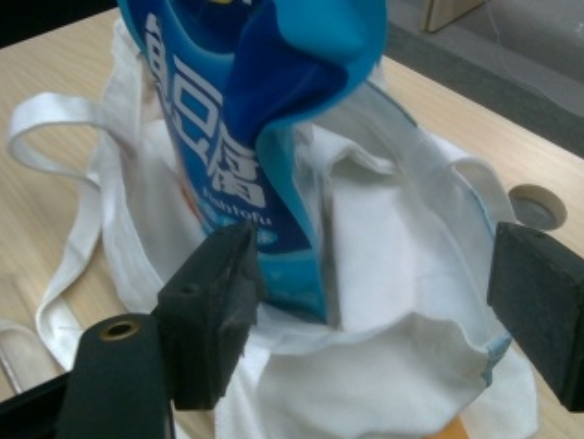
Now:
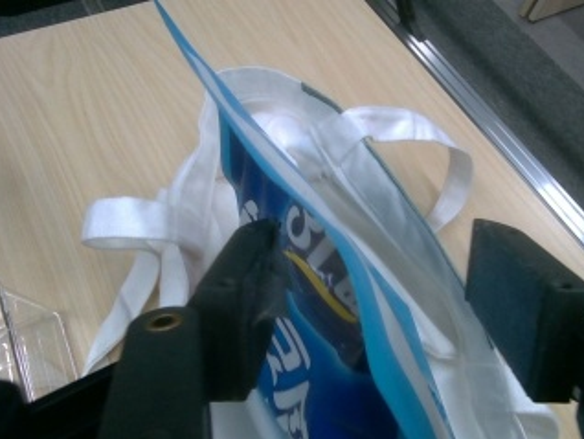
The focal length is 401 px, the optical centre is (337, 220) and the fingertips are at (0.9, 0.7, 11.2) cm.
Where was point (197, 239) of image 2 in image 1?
[126, 135]
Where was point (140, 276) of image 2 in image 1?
[86, 219]
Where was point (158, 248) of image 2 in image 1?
[98, 182]
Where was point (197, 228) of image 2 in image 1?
[125, 128]
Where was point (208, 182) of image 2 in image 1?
[133, 102]
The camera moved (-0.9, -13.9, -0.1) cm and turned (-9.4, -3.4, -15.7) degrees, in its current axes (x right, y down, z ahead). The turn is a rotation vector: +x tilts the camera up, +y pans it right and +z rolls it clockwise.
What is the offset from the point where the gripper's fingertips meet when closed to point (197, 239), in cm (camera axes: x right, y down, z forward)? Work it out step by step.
Same point in image 1: (126, 135)
Lens distortion: small
With the camera's turn undone = (126, 135) rotated by (9.4, 3.4, 15.7) degrees = (184, 13)
Parallax in y = 13 − 239 = -226 px
Pixels from centre = 13 − 220 = -207 px
Depth = (focal length × move down − pixels from centre × move ahead) ÷ parallax = (401 × (-13.9) − (-207) × (-0.1)) ÷ (-226) = (-5573.9 − 20.7) ÷ (-226) = -5594.6 ÷ (-226) = 24.8 cm
Right of the camera = (x − centre x) × depth ÷ focal length = (197 − 337) × 24.8 ÷ 401 = -8.7 cm
Down from the camera = (y − centre y) × depth ÷ focal length = (239 − 220) × 24.8 ÷ 401 = 1.2 cm
Offset = (right, down, depth) − fingertips = (-8.7, 1.2, 24.8) − (0.9, 0.7, 11.2) = (-9.6, 0.5, 13.6) cm
Between the fingers? no
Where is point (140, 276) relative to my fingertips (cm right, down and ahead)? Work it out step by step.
Same point in image 1: (86, 219)
Lens distortion: small
With the camera's turn undone = (86, 219) rotated by (9.4, 3.4, 15.7) degrees = (130, 90)
Parallax in y = 90 − 276 = -186 px
Pixels from centre = 90 − 220 = -130 px
Depth = (focal length × move down − pixels from centre × move ahead) ÷ parallax = (401 × (-13.9) − (-130) × (-0.1)) ÷ (-186) = (-5573.9 − 13) ÷ (-186) = -5586.9 ÷ (-186) = 30.0 cm
Right of the camera = (x − centre x) × depth ÷ focal length = (140 − 337) × 30.0 ÷ 401 = -14.7 cm
Down from the camera = (y − centre y) × depth ÷ focal length = (276 − 220) × 30.0 ÷ 401 = 4.2 cm
Offset = (right, down, depth) − fingertips = (-14.7, 4.2, 30.0) − (0.9, 0.7, 11.2) = (-15.6, 3.5, 18.8) cm
Between the fingers? no
